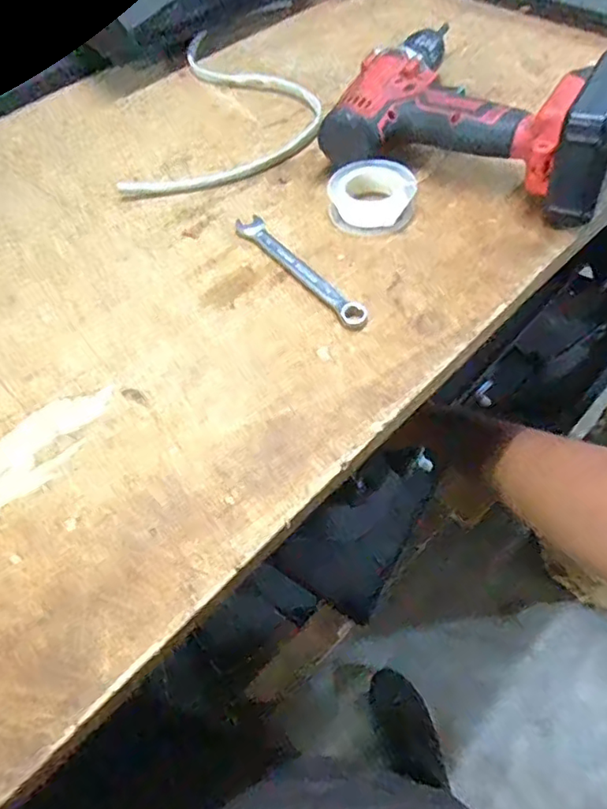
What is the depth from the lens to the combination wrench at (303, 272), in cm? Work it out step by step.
Opposite edges: (239, 220), (364, 327)
Physical span across the view ≈ 10.8 cm
Span in pixels = √((364 - 239)² + (327 - 220)²) = 165 px
Focal length ≈ 550 px
Distance from the camera = focal length · physical span / span in pixels = 550 · 10.8 / 165 = 36.0 cm
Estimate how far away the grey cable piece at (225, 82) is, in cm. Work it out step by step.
Opposite edges: (207, 32), (122, 195)
Physical span across the view ≈ 16.6 cm
Span in pixels = √((207 - 122)² + (195 - 32)²) = 184 px
Distance from the camera = focal length · physical span / span in pixels = 550 · 16.6 / 184 = 49.6 cm
